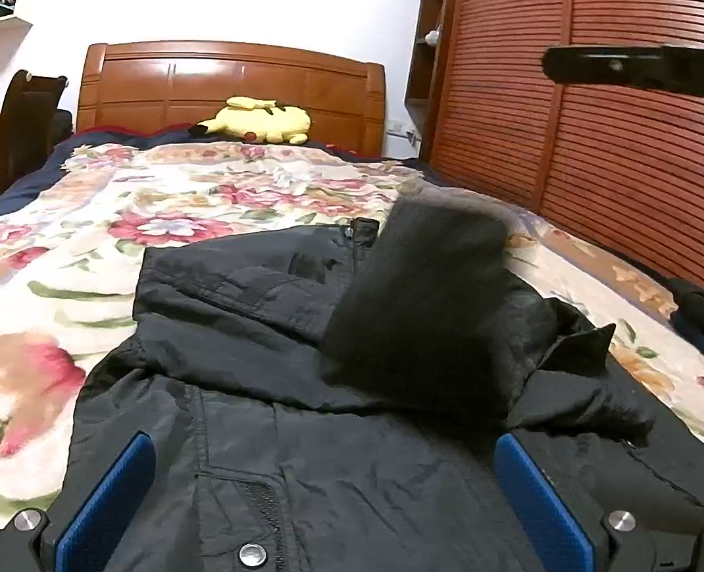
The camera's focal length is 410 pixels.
Under 0.6 metres from the camera, the spot at (97, 20)?
nope
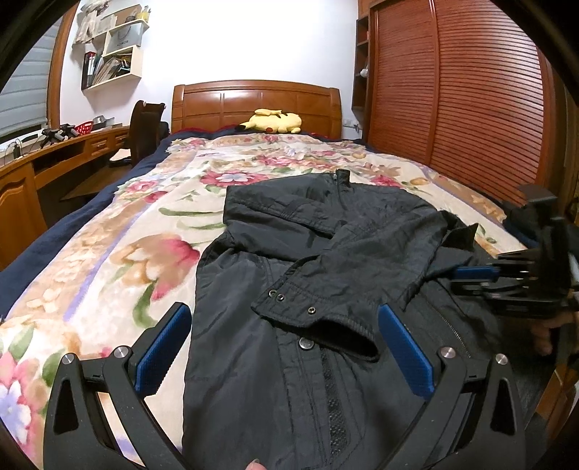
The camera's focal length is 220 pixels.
Under 2 metres from the camera, the spot at (442, 112)?
yep
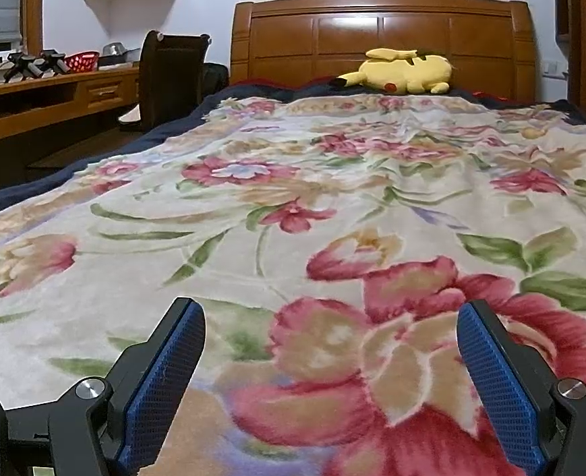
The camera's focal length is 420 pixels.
Under 0.04 metres from the camera, the spot at (133, 429)?
nope
